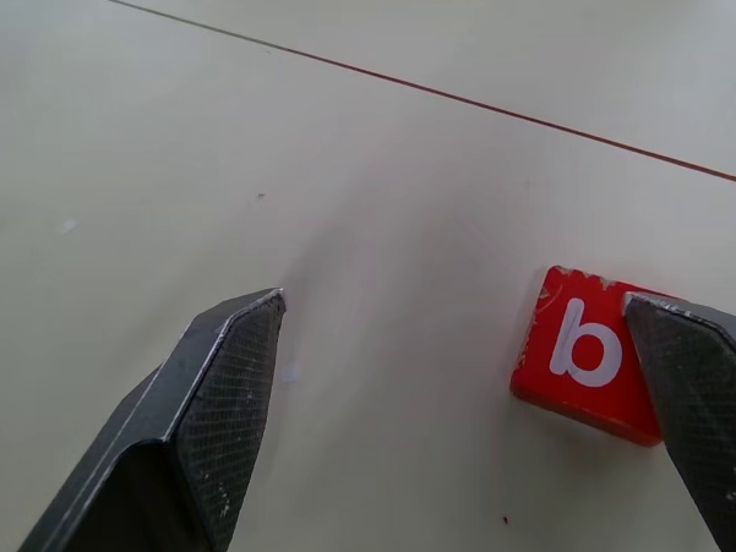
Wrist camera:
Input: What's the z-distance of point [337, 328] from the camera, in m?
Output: 0.115 m or so.
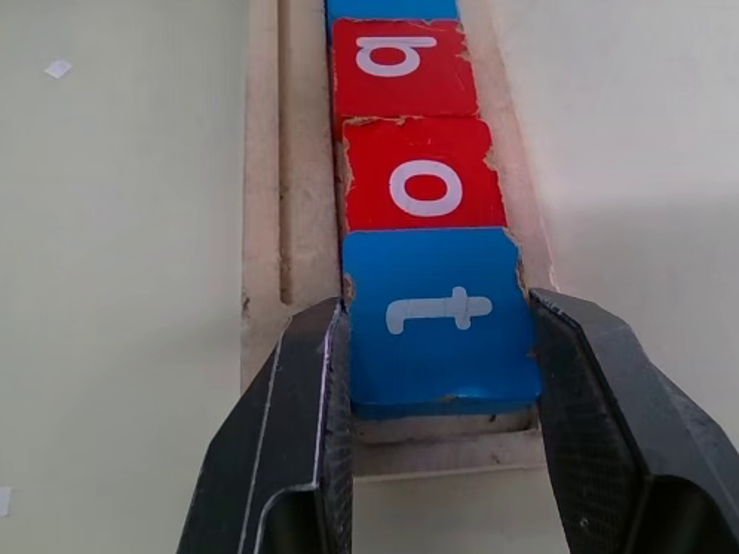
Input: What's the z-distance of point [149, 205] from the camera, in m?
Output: 0.123 m or so.
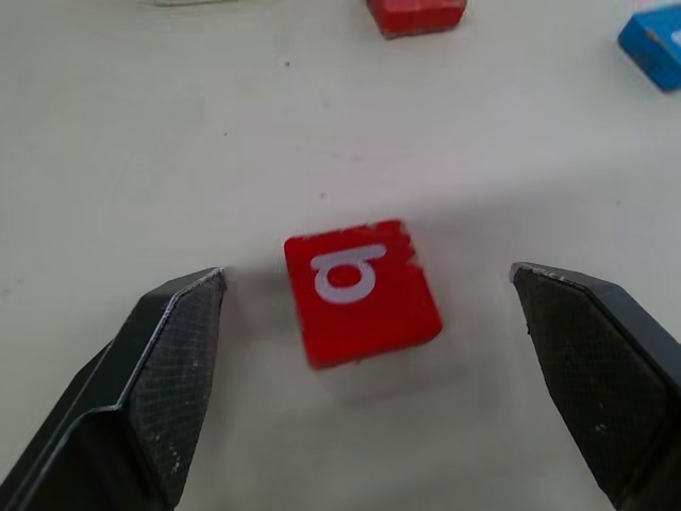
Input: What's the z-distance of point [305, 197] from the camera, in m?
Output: 0.114 m or so.
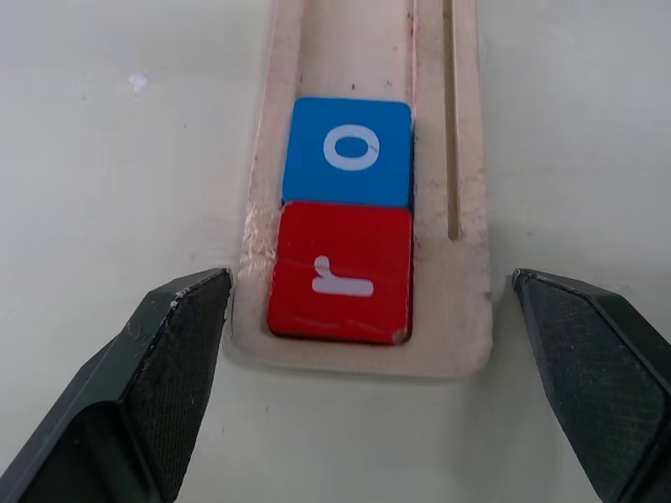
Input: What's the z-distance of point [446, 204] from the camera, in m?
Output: 0.102 m or so.
